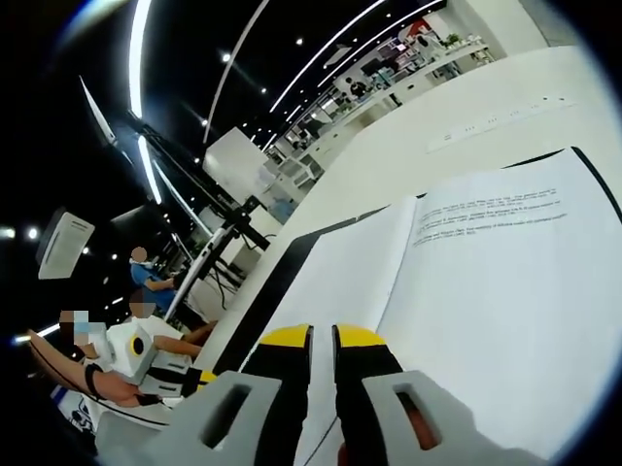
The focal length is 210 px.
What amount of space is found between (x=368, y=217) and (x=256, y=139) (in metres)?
5.890

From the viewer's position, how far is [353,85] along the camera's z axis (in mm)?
4356

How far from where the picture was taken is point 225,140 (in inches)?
161.38

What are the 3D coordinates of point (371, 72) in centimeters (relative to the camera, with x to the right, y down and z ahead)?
(138.9, -434.7, 397.6)

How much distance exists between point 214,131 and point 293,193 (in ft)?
8.501

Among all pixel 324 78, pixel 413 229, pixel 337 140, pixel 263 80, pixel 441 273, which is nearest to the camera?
pixel 441 273

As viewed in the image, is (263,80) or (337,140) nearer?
(337,140)

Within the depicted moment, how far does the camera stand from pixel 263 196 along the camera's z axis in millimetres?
4152

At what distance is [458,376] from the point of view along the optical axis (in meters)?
0.065

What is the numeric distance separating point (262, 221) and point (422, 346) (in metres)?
1.991

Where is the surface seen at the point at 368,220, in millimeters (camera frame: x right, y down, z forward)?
(62, -21, 251)

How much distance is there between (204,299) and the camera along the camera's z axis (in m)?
1.501

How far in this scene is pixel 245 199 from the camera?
4.446 metres

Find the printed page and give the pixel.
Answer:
(505, 263)

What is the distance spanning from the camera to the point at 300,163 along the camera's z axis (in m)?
3.037

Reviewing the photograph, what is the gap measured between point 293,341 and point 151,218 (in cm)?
184.2

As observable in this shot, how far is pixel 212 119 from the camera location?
11.043ft

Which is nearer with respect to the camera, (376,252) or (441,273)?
(441,273)
